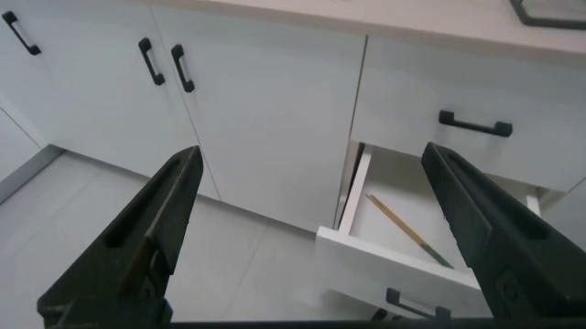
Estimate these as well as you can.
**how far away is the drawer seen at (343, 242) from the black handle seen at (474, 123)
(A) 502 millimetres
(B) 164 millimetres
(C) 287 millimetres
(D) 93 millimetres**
(C)

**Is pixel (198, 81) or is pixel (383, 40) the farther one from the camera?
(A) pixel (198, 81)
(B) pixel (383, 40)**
(A)

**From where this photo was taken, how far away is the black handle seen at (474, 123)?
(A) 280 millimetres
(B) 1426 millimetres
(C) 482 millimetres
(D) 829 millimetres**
(C)

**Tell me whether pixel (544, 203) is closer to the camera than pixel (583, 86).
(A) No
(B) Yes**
(A)

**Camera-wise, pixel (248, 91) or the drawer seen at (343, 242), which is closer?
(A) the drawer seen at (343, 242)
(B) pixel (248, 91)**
(A)

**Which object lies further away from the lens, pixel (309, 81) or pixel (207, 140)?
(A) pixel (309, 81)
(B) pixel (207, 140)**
(B)

